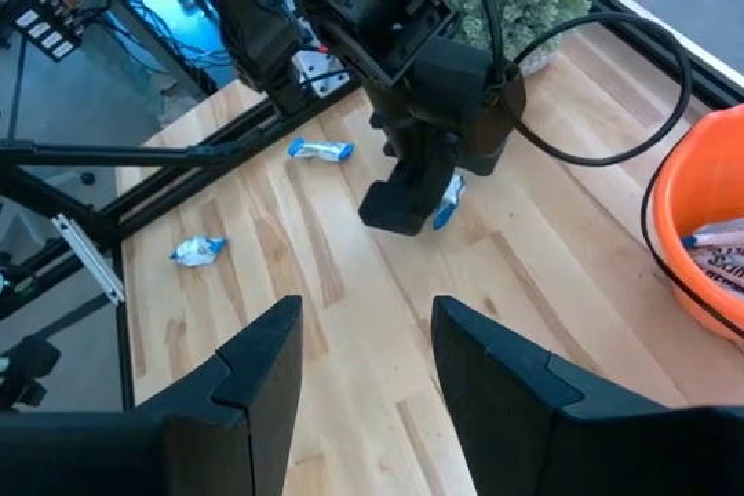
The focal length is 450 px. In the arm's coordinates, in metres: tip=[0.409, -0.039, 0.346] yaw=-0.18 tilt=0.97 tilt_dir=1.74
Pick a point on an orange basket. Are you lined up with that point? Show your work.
Orange basket: at (717, 186)
Where the gripper would land if it went straight down: (532, 454)
Offset right in the image ≈ 0.176 m
Offset up in the image ≈ 0.171 m
Image right, in the arm's axes = (cos(yaw), sin(yaw)) = (cos(-0.18), sin(-0.18)) = (0.984, -0.179)
Image up, in the arm's axes = (-sin(yaw), cos(yaw)) = (0.179, 0.984)
Move = offset right × image right + offset up × image up = 0.176 × (0.984, -0.179) + 0.171 × (0.179, 0.984) = (0.204, 0.137) m
Goal = tip + move = (0.409, -0.039) + (0.204, 0.137) = (0.613, 0.098) m
Distance to move = √(0.204² + 0.137²) = 0.246 m
Lined up (within 0.02 m)? 0.246 ≥ 0.02, so no
